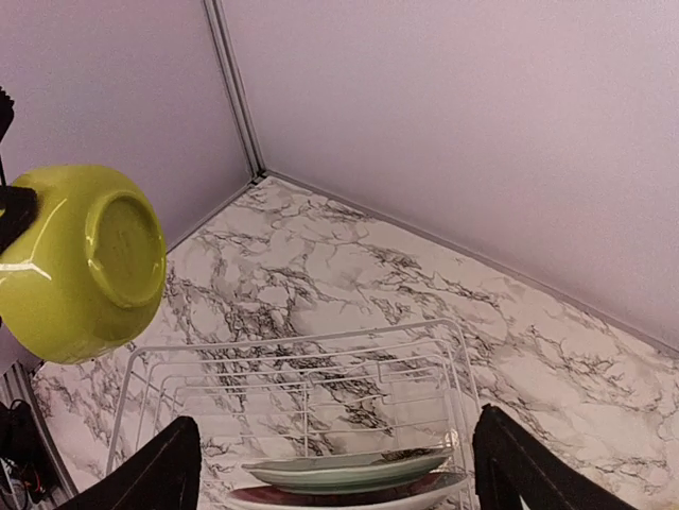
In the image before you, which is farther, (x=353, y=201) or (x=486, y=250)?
(x=353, y=201)

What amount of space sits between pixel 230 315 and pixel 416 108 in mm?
436

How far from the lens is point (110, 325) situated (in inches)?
5.69

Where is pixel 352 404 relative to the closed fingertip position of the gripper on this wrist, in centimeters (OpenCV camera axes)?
(2.8, 14.6, 35.7)

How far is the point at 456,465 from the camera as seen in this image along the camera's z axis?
1.220 ft

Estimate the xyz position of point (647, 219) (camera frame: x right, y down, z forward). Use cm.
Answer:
(41.7, -4.4, 35.3)

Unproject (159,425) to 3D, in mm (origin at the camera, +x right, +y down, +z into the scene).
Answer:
(-247, 249, 451)

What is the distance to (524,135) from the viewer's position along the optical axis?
42.2 cm

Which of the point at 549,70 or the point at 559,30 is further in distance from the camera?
the point at 549,70

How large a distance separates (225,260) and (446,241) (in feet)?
1.33

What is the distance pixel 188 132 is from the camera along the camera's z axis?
71.1 centimetres

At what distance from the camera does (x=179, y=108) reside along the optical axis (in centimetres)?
67.0

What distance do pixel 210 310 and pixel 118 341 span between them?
0.45 meters

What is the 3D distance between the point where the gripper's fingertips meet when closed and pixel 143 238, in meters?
0.14

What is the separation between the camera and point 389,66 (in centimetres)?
49.0

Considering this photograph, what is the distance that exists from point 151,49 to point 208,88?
165mm

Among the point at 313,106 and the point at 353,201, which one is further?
the point at 353,201

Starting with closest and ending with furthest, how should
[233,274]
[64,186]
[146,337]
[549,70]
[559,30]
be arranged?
[64,186]
[559,30]
[549,70]
[146,337]
[233,274]

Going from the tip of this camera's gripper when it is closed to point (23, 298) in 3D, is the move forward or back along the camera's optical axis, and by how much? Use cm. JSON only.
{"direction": "forward", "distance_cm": 2.3}

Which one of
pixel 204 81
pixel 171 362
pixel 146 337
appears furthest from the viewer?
pixel 204 81

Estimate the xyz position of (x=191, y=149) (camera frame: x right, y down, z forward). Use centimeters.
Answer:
(-30.0, -22.4, 73.4)

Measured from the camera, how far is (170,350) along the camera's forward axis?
54.0 cm

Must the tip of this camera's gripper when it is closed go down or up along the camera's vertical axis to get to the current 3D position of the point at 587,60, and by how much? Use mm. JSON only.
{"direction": "up", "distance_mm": 269}

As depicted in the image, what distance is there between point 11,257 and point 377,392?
436mm

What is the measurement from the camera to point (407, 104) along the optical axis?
0.52m

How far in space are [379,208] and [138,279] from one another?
1.958ft

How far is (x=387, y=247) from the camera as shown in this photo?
0.64 m
